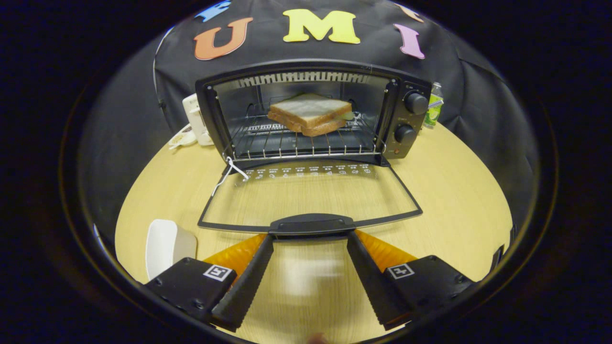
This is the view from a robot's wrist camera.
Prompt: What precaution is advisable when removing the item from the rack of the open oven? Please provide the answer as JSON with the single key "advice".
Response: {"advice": "Grip the item gently so that it is not crushed, and avoid touching the oven's interior, which may be hot."}

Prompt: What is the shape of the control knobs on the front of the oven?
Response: The control knobs are round.

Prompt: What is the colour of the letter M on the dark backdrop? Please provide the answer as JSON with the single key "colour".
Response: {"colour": "yellow"}

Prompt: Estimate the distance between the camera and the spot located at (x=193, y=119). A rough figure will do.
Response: 24 centimeters.

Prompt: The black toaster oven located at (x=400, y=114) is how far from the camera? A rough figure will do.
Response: 18 centimeters.

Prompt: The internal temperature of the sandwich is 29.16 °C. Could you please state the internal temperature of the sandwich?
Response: The internal temperature of the sandwich is 29.16 °C.

